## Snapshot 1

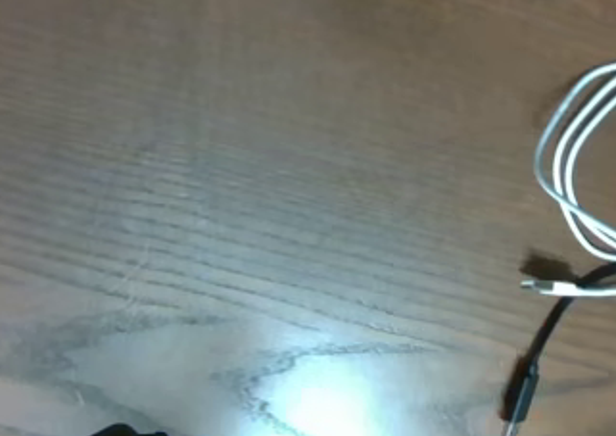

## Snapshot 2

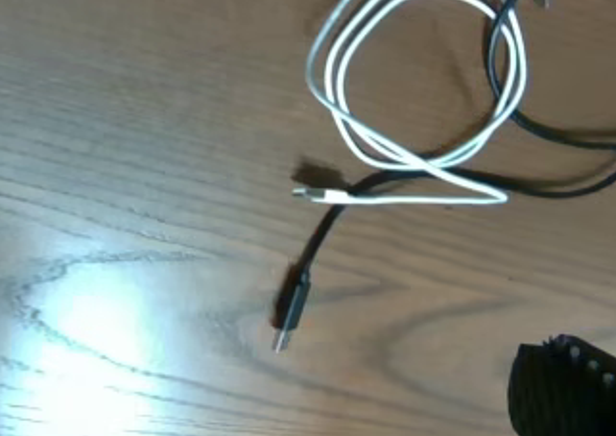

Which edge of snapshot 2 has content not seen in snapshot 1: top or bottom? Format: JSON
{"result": "bottom"}

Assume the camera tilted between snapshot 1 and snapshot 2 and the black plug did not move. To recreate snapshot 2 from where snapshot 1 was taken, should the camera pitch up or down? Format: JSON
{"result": "down"}

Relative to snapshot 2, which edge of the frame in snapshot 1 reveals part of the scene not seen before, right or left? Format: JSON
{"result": "left"}

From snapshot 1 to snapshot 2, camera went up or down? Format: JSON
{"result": "down"}

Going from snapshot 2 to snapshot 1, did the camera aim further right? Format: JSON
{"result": "no"}

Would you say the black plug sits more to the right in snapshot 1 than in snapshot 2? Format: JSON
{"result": "yes"}

